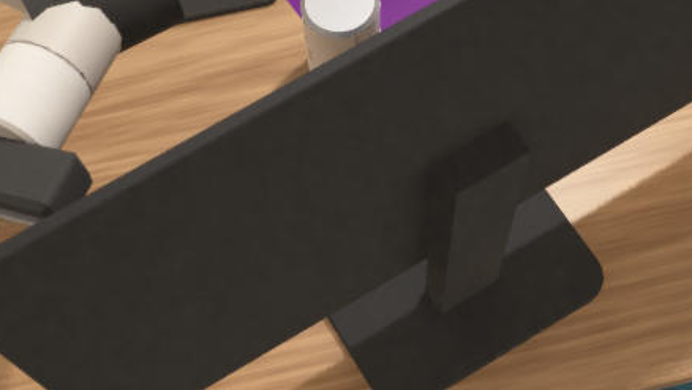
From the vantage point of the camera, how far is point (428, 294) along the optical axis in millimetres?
980

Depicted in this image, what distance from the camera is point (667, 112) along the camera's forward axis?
940 millimetres

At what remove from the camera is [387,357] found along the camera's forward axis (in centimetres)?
96.3

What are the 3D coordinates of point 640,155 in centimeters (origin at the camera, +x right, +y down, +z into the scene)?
(25.8, -3.5, 103.2)

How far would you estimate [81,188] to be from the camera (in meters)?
0.705

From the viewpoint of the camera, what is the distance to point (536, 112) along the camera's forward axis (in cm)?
76.4

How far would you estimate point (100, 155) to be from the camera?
105.2cm

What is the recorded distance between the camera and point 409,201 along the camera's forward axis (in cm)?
77.4

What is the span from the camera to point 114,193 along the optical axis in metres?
0.535

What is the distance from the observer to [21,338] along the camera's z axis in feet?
2.010
